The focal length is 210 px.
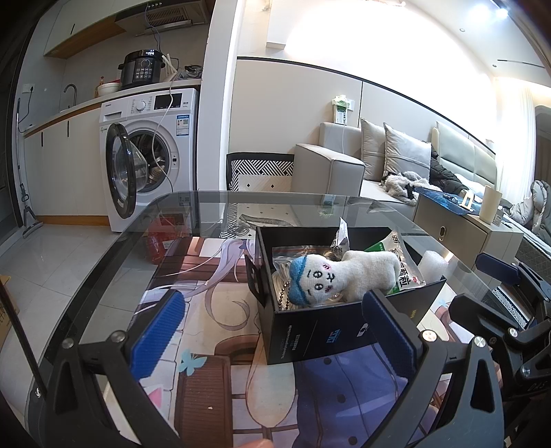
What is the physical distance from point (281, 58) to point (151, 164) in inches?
49.50

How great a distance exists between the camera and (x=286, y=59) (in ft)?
4.16

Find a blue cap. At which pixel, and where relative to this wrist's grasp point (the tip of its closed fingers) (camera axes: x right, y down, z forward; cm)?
[297,280], offset (1.6, 0.2, 1.6)

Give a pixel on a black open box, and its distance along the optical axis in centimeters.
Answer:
[310,336], 14.4 centimeters

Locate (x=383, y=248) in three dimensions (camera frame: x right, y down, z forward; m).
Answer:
(0.116, 0.020, 0.204)

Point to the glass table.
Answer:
(114, 262)

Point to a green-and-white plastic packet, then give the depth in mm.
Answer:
(405, 265), 170 mm

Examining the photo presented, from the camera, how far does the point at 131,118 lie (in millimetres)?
815

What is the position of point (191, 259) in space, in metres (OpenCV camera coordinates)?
(-0.117, 0.043, 0.282)

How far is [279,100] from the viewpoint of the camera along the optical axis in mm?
1393

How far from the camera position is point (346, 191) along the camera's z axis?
38.09 inches

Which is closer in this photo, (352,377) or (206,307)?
(352,377)

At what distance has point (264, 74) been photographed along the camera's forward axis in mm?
1285

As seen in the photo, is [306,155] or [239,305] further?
[306,155]

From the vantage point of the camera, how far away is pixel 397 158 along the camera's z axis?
3.971 ft

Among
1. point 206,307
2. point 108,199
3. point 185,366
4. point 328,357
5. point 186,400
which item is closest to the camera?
point 186,400

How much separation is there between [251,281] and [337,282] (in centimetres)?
7.1

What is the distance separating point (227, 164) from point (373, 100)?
1360mm

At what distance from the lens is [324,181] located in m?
0.99

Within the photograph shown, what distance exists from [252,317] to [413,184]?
1.32 meters

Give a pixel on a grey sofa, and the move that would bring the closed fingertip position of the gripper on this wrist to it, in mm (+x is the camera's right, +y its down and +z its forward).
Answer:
(344, 169), offset (324, -308, 775)

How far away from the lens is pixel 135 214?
1063 mm
